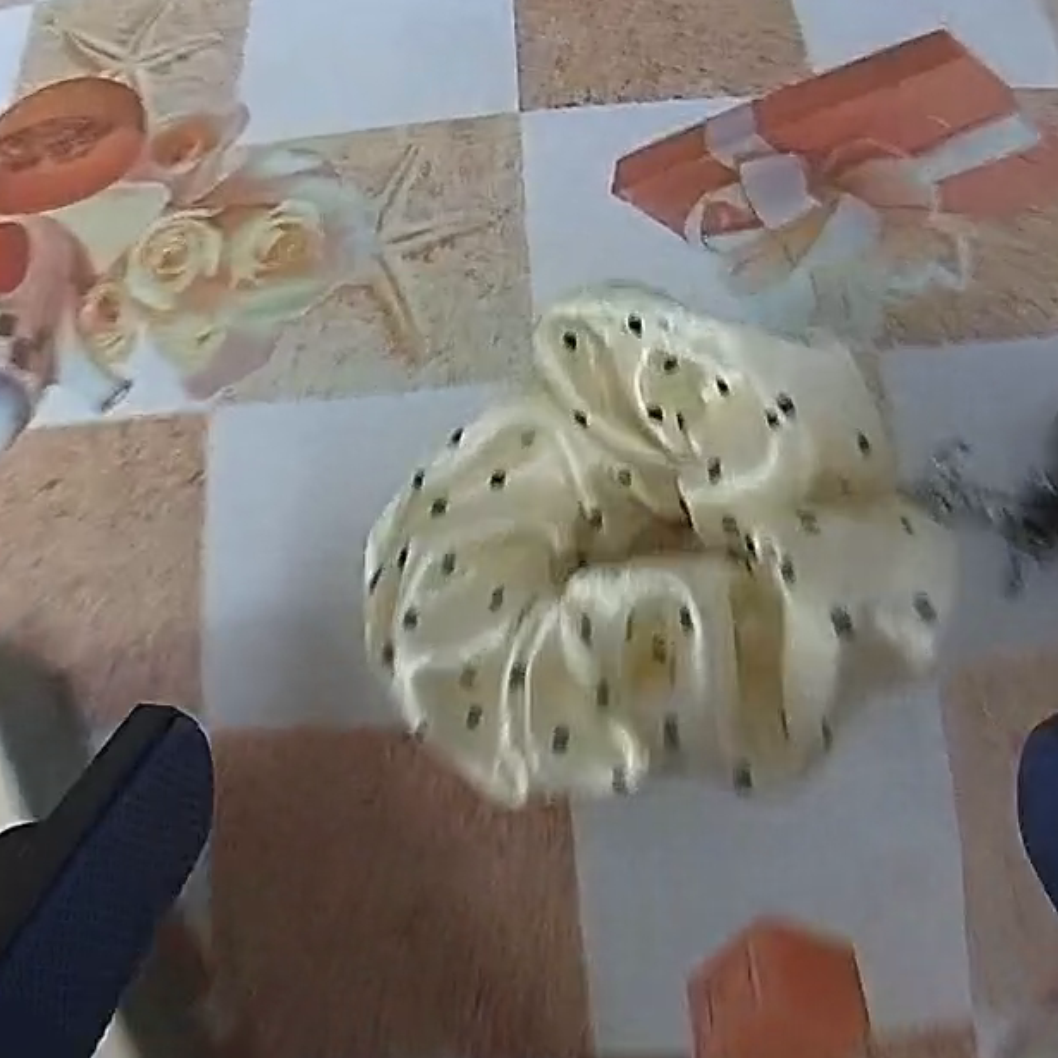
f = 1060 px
For the cream dotted scrunchie, is its width over 53 mm? Return JSON.
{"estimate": true}
Tell me the distance between the camera and the cream dotted scrunchie. [mm] Return JSON.
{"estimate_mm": 149}
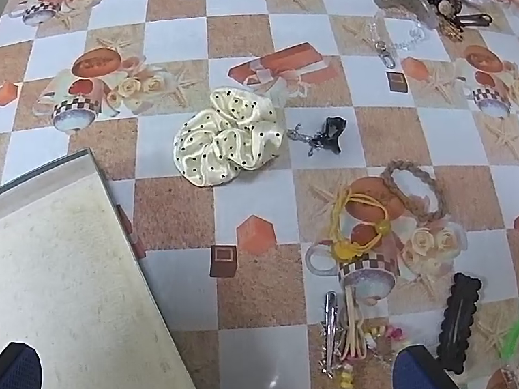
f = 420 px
Tell me the distance between the camera and the cream dotted scrunchie. [mm] Return JSON.
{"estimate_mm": 336}
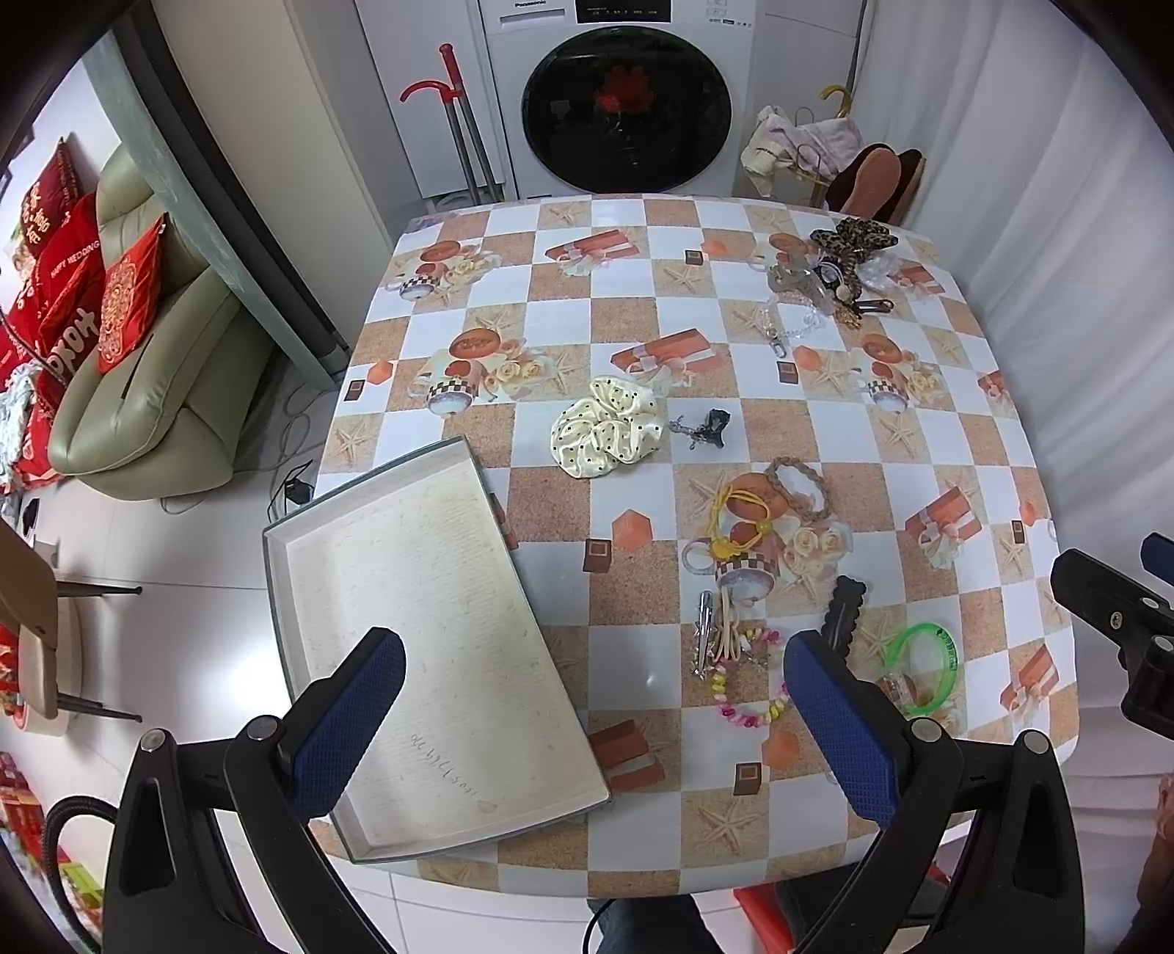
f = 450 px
Tell me the distance between the camera and the washing machine. [mm] Return JSON.
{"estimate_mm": 778}
